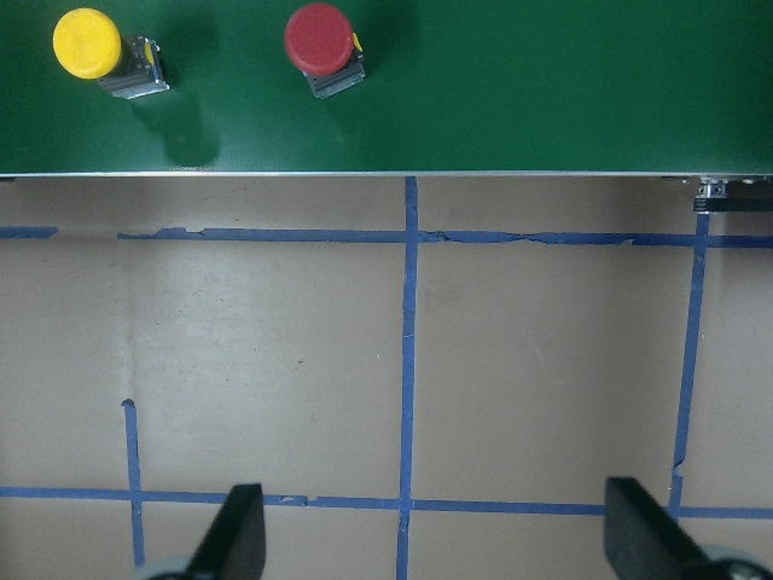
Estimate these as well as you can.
When swapping the red button located at (318, 33) and the yellow button located at (87, 39), which object travels toward the left of the frame: the yellow button located at (87, 39) or the red button located at (318, 33)?
Options: the red button | the yellow button
Answer: the red button
Which direction, left or right, would the red button located at (318, 33) need to go to end up on the other side of the yellow button located at (87, 39) as seen by the camera?
Options: left | right
Answer: left
